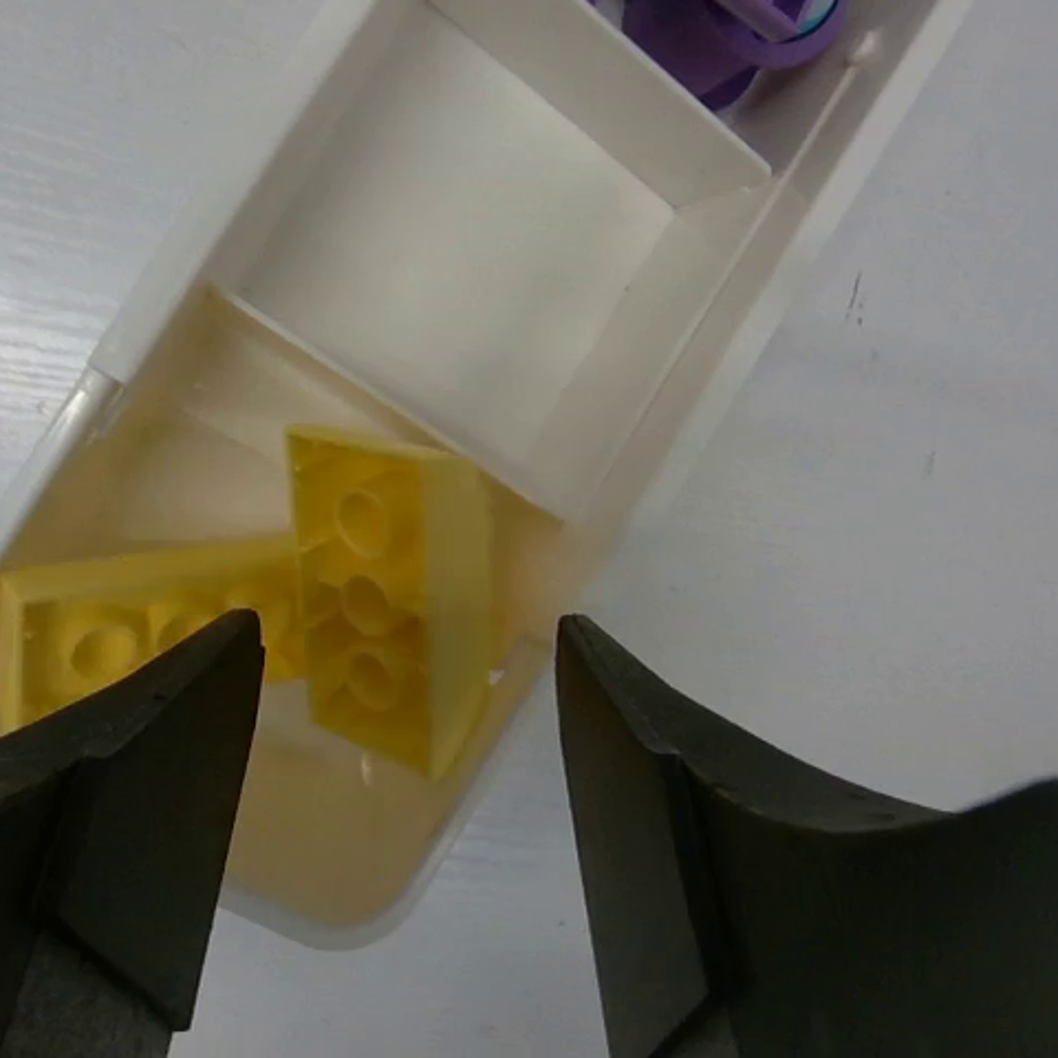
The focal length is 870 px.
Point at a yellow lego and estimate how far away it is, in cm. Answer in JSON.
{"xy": [391, 516], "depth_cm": 13.9}
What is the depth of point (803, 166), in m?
0.17
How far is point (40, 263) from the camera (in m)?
0.18
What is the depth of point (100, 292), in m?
0.19
